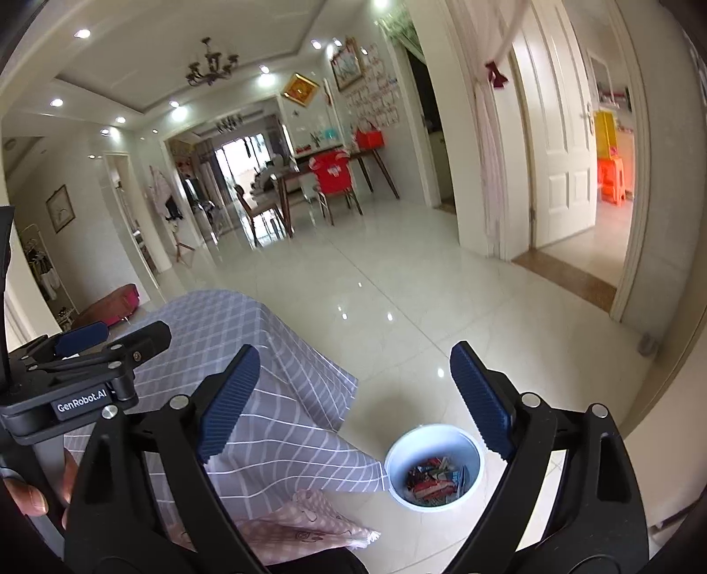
distance camera to the floor tiles @ (389, 316):
1.45 m
lens-to-surface at (391, 99) distance:
2.45 m
more distant of the surface at (154, 186) / the surface at (382, 432):
The surface at (154, 186)
sensor-to-surface at (420, 73) distance:
2.10 m
the surface at (331, 461) vs the surface at (363, 274) farther:
The surface at (363, 274)
